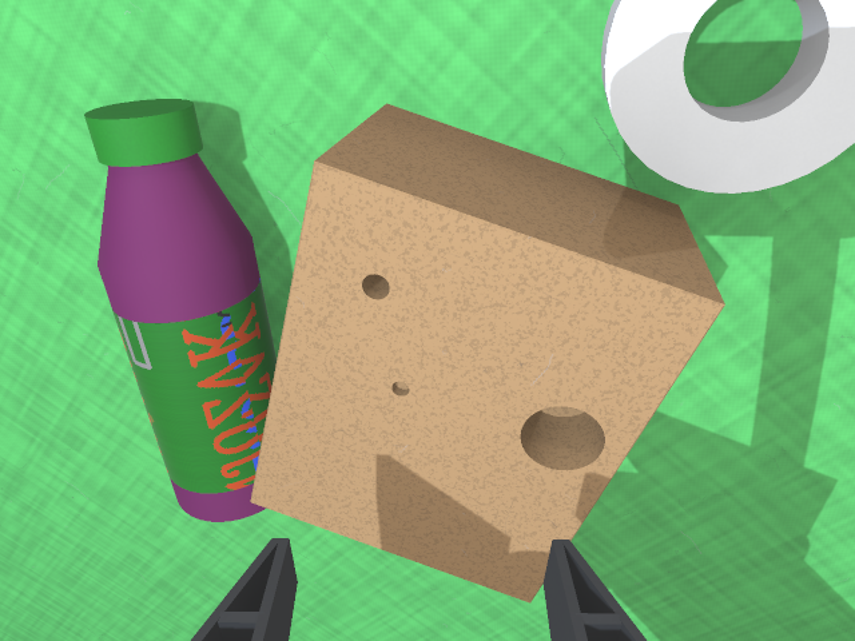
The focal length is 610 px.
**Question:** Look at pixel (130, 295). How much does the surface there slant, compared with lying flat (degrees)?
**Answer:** 8 deg

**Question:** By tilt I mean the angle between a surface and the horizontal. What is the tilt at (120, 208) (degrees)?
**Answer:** 25 deg

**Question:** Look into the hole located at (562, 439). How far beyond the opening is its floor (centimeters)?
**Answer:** 2.3 centimetres

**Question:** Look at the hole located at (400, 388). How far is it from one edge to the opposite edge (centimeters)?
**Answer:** 0.5 centimetres

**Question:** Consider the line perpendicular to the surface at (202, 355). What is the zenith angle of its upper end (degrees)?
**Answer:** 34 deg

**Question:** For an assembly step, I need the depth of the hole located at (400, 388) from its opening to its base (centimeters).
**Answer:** 0.3 centimetres

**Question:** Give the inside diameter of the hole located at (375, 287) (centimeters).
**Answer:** 0.7 centimetres

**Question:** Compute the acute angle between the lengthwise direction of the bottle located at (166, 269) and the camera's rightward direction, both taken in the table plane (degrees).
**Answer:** 88 deg

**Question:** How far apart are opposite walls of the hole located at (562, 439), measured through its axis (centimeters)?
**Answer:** 2.2 centimetres

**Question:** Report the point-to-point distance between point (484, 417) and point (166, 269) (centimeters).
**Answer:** 10.3 centimetres

